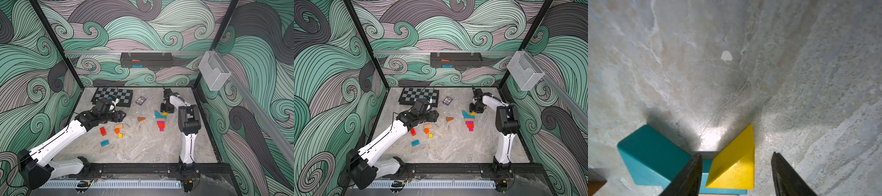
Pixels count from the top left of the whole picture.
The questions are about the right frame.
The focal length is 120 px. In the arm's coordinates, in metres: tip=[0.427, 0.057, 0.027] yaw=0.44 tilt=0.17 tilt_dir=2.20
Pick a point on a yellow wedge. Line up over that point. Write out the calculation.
Yellow wedge: at (733, 165)
Spot straight below the gripper: (735, 169)
Gap right in the picture ≈ -0.002 m
Gap up in the picture ≈ 0.010 m
Picture right, in the arm's axes = (cos(yaw), sin(yaw)) = (cos(0.44), sin(0.44)) = (0.905, 0.426)
Picture up, in the arm's axes = (-sin(yaw), cos(yaw)) = (-0.426, 0.905)
Move = gap right * picture right + gap up * picture up = -0.002 * (0.905, 0.426) + 0.010 * (-0.426, 0.905) = (-0.006, 0.008) m
Target = tip + move = (0.427, 0.057) + (-0.006, 0.008) = (0.421, 0.065) m
Distance to move = sqrt((-0.006)^2 + 0.008^2) = 0.010 m
Lined up already (within 0.02 m)? 0.010 < 0.02, so yes
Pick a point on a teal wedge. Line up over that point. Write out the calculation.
Teal wedge: at (650, 154)
Spot straight below the gripper: (735, 169)
Gap right in the picture ≈ -0.069 m
Gap up in the picture ≈ 0.011 m
Picture right, in the arm's axes = (cos(yaw), sin(yaw)) = (cos(0.44), sin(0.44)) = (0.905, 0.426)
Picture up, in the arm's axes = (-sin(yaw), cos(yaw)) = (-0.426, 0.905)
Move = gap right * picture right + gap up * picture up = -0.069 * (0.905, 0.426) + 0.011 * (-0.426, 0.905) = (-0.067, -0.019) m
Target = tip + move = (0.427, 0.057) + (-0.067, -0.019) = (0.360, 0.038) m
Distance to move = sqrt((-0.067)^2 + (-0.019)^2) = 0.070 m
Lined up already (within 0.02 m)? 0.070 >= 0.02, so no
